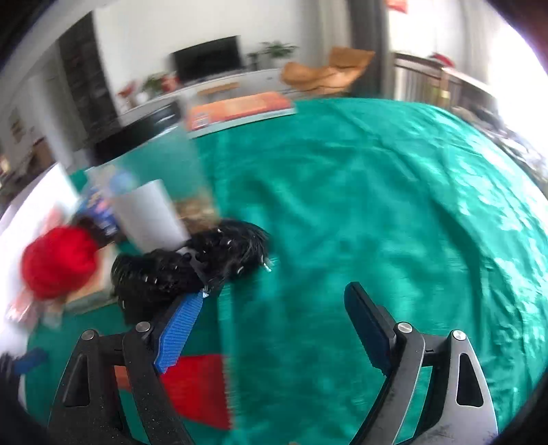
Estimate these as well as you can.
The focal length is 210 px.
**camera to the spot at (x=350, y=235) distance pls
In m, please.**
0.155 m

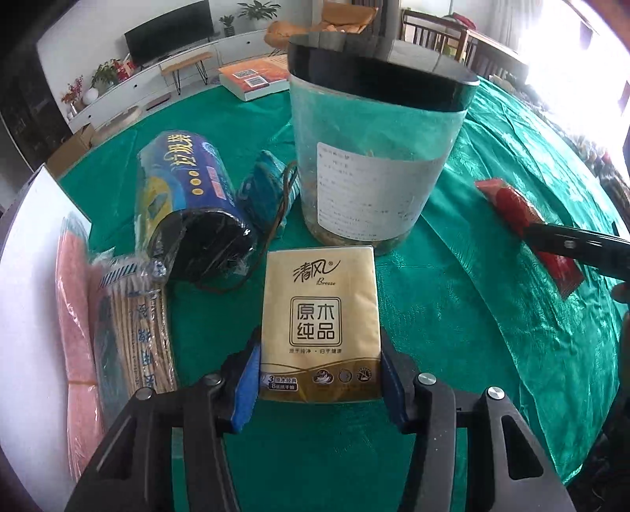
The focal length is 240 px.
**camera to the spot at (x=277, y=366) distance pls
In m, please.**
0.097 m

